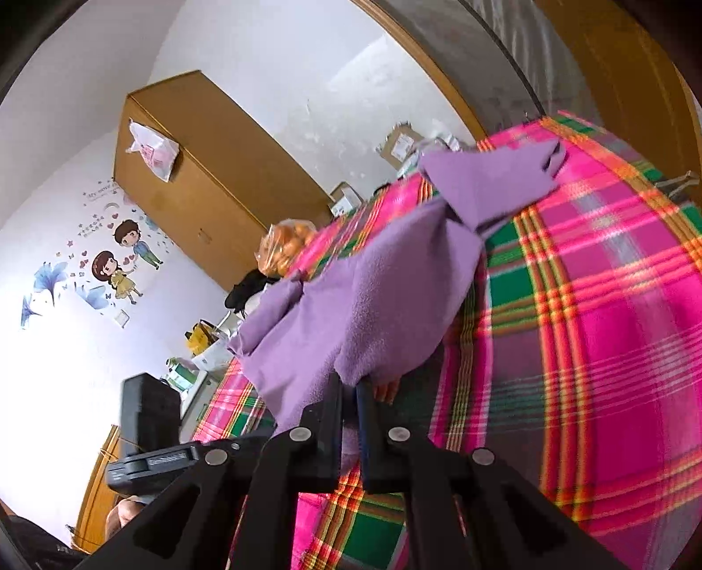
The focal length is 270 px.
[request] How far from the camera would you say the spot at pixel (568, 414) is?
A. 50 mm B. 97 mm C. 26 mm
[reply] B
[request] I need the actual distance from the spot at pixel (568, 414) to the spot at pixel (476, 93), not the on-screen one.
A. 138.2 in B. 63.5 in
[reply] B
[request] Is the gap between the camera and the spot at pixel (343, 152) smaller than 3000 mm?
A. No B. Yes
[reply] B
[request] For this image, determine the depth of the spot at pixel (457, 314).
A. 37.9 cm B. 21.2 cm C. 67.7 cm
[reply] B
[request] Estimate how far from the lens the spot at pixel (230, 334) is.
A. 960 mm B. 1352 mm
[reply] A
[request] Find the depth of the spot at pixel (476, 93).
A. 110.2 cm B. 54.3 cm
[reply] A
